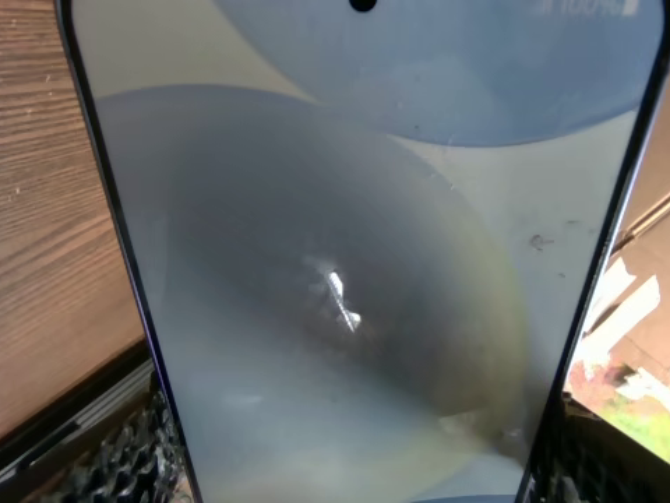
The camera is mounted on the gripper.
The photo places pixel (589, 401) at a depth of 101.0 cm.
In this image, the depth of pixel (177, 336) is roughly 8.0 cm.
The distance of pixel (457, 478) from pixel (298, 196) is about 6.9 cm.
The 3D distance between pixel (476, 299) and pixel (589, 401) comes to 115.1 cm.
A string stretched from pixel (176, 64) to pixel (177, 336) would measure 4.4 cm.
From the look of it, pixel (176, 64) is 5.8 cm from the camera.
Pixel (457, 478) is at a depth of 9.3 cm.
